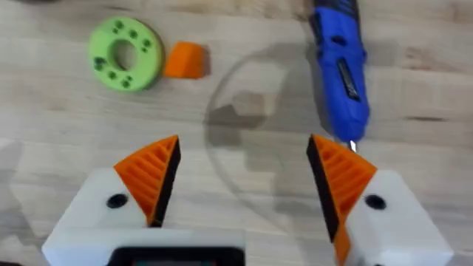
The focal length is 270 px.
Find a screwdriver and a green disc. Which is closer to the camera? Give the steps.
Screwdriver: at (334, 19), depth ≈ 29.2 cm
Green disc: at (122, 29), depth ≈ 32.9 cm
Depths: 29.2 < 32.9
Closer to the camera: screwdriver
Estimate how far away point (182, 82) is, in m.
0.351
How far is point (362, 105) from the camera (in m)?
0.302
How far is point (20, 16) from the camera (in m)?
0.347
